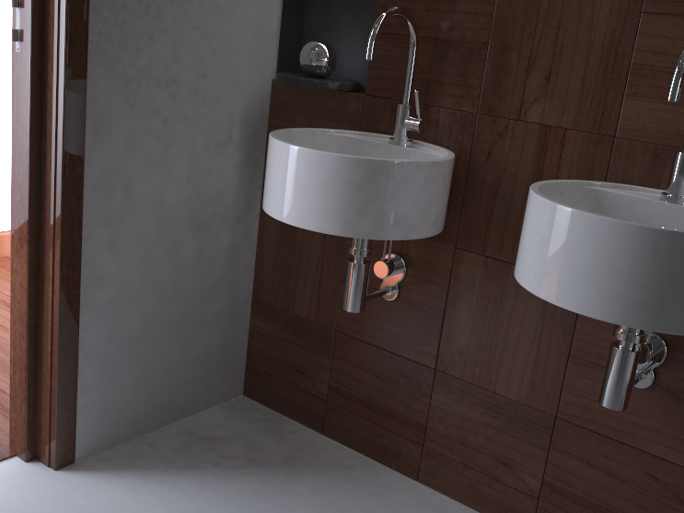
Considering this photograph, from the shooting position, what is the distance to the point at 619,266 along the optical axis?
4.32 feet

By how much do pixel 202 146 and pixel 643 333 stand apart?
1140mm

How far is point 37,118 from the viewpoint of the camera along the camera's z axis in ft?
5.78

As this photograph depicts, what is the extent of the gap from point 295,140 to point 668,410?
1.01 m

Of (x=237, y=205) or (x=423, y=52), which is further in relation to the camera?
(x=237, y=205)

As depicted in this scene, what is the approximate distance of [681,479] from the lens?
1725mm

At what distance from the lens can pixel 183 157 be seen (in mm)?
2038

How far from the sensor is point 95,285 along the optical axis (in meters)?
1.92

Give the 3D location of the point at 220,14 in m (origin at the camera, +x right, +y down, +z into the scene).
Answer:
(-0.30, -0.60, 2.02)

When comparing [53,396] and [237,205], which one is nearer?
[53,396]

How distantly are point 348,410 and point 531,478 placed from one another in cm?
53

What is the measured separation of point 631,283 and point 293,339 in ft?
3.90

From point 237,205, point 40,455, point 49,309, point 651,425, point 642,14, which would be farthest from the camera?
point 237,205

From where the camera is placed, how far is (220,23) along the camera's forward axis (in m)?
2.02

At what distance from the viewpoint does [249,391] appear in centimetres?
246

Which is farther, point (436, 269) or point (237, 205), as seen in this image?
point (237, 205)

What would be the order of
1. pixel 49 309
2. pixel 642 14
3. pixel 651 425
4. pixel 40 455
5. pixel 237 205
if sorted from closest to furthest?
pixel 642 14 < pixel 651 425 < pixel 49 309 < pixel 40 455 < pixel 237 205

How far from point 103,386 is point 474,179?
3.42 ft

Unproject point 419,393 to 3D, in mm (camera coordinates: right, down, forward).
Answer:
(195, 348, 2089)

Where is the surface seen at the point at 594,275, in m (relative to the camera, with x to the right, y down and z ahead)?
(0.41, 0.03, 1.34)

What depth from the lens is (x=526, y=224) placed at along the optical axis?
1.49 m

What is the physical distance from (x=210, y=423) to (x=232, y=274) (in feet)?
1.39

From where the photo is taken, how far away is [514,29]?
1793 mm
